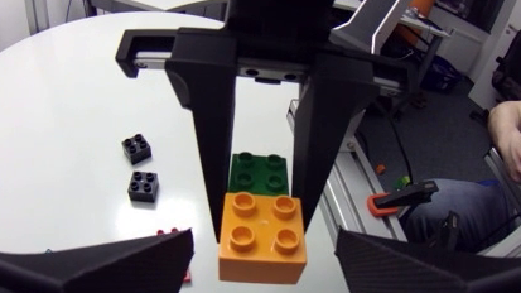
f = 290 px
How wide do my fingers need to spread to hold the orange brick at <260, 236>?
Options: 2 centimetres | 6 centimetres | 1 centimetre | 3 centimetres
3 centimetres

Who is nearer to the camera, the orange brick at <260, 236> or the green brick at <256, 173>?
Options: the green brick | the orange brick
the orange brick

